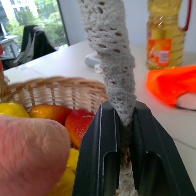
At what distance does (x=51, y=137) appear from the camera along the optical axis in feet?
0.396

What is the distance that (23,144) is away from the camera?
0.108 meters

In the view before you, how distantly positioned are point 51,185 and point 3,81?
0.171m

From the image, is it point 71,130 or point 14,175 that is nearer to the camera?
point 14,175

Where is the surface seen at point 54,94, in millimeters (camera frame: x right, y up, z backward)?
(-69, 6, -259)

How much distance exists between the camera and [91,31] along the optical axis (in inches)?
2.54

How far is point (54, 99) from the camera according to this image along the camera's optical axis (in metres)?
0.260

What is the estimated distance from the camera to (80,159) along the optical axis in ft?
0.194

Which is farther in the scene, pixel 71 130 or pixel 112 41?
pixel 71 130

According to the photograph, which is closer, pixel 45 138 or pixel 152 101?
pixel 45 138

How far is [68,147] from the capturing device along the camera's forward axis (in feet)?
0.422

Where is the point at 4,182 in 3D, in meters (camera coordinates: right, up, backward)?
(-0.056, -0.051, -0.099)

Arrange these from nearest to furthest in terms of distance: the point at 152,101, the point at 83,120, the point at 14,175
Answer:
the point at 14,175 < the point at 83,120 < the point at 152,101

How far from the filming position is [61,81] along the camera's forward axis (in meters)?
0.256

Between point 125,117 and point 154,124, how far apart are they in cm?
1.3

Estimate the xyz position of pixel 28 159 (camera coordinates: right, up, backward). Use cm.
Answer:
(-4.4, -3.9, -10.4)

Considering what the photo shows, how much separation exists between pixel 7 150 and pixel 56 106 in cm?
14.8

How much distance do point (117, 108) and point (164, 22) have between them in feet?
1.252

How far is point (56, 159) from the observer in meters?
0.116

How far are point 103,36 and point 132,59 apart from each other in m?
0.015

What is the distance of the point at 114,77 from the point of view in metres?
0.067

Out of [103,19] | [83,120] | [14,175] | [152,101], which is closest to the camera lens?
[103,19]
